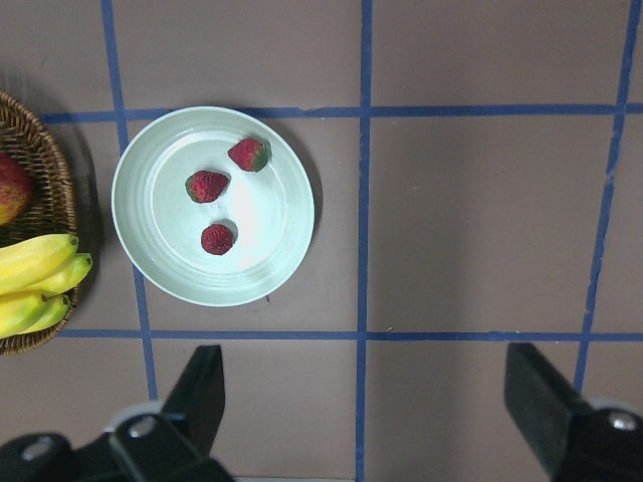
**Can you estimate how wide the plate actually is in cm? No need to be exact.**
19

**Camera-to-plate range in cm? No need to be exact.**
47

